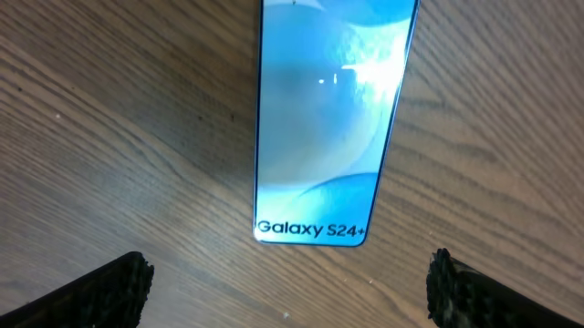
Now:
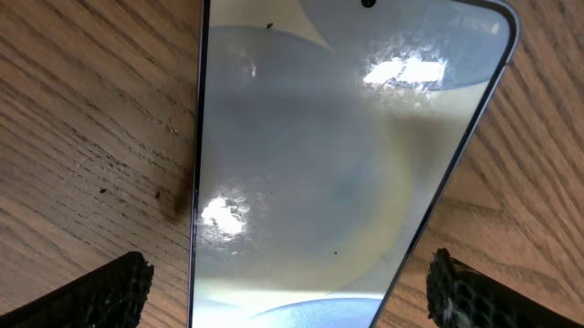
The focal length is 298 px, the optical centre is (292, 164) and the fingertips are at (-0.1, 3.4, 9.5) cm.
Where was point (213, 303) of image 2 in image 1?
[270, 191]
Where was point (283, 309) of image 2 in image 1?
[315, 189]
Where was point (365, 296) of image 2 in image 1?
[366, 171]
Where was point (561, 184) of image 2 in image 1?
[475, 80]
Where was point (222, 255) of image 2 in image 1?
[273, 151]
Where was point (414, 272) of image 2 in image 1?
[397, 157]
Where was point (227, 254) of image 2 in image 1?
[274, 153]
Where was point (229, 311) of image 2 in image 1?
[281, 195]
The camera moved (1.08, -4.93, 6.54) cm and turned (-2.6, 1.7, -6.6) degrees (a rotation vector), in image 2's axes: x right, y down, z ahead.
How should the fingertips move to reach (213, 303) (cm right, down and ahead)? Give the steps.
Match in image 1: (270, 191)
Lens distortion: small
Corrected for the turn = (270, 191) rotated by (2.6, -1.7, 6.6) degrees = (259, 174)
Parallax in y = 174 − 303 = -129 px
Pixels from centre = 174 − 164 = 10 px
Depth = (focal length × move down − pixels from centre × move ahead) / parallax = (298 × (-4.93) − 10 × 6.54) / (-129) = (-1469.14 − 65.4) / (-129) = -1534.54 / (-129) = 11.9 cm
Right of the camera = (x − centre x) × depth / focal length = (213 − 292) × 11.9 / 298 = -3.2 cm
Down from the camera = (y − centre y) × depth / focal length = (303 − 164) × 11.9 / 298 = 5.6 cm
From the fingertips = (right, down, depth) − fingertips = (-3.2, 5.6, 11.9) − (-0.1, 3.4, 9.5) = (-3.1, 2.2, 2.4) cm
Between the fingers? no
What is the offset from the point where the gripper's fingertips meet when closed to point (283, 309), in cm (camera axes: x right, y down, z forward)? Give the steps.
Match in image 1: (315, 189)
Lens distortion: small
Corrected for the turn = (315, 189) rotated by (2.6, -1.7, 6.6) degrees = (304, 177)
Parallax in y = 177 − 309 = -132 px
Pixels from centre = 177 − 164 = 13 px
Depth = (focal length × move down − pixels from centre × move ahead) / parallax = (298 × (-4.93) − 13 × 6.54) / (-132) = (-1469.14 − 85.02) / (-132) = -1554.16 / (-132) = 11.8 cm
Right of the camera = (x − centre x) × depth / focal length = (283 − 292) × 11.8 / 298 = -0.4 cm
Down from the camera = (y − centre y) × depth / focal length = (309 − 164) × 11.8 / 298 = 5.7 cm
From the fingertips = (right, down, depth) − fingertips = (-0.4, 5.7, 11.8) − (-0.1, 3.4, 9.5) = (-0.3, 2.3, 2.3) cm
Between the fingers? no
